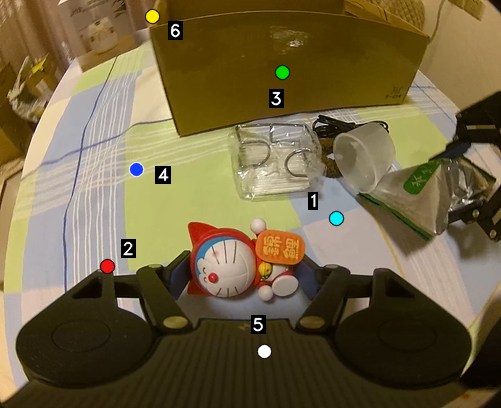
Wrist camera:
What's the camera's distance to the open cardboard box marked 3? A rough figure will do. 0.20 metres.
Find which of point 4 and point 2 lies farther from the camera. Point 4.
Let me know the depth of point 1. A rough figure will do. 0.19 metres.
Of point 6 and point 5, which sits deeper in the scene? Point 6.
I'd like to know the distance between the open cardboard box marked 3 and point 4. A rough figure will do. 0.17 metres.
